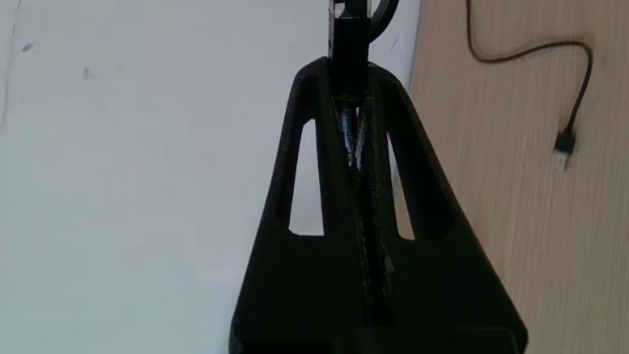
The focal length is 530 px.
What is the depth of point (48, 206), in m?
0.407
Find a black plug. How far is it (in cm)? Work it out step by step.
Pixel: (567, 139)
Edges: (558, 163), (571, 124)
Size in the image = √((571 - 558)² + (163 - 124)²) = 41 px
Physical size ≈ 3.2 cm
Depth = focal length × physical size / size in the image = 530 × 3.2 / 41 = 41.4 cm
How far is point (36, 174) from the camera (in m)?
0.403
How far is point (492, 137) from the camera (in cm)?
48.2
